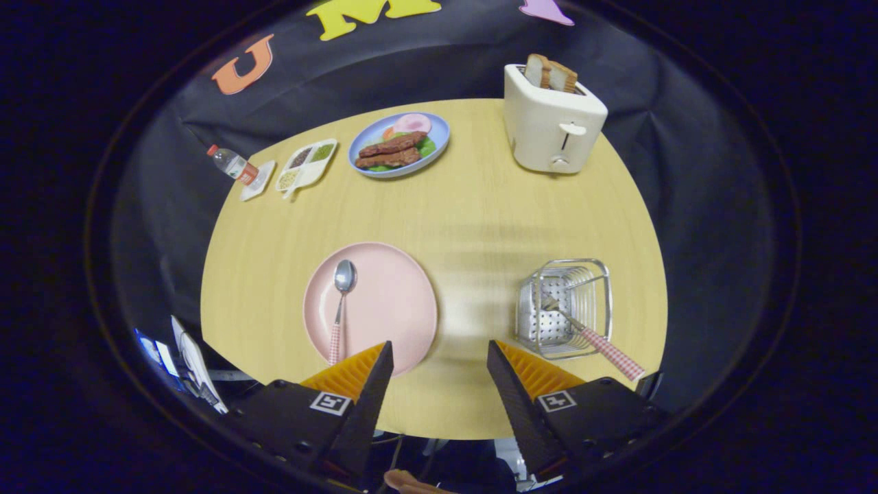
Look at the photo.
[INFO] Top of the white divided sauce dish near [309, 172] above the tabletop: 2.6 centimeters
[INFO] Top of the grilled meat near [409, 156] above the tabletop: 4.0 centimeters
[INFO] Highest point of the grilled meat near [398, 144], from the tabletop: 4.5 centimeters
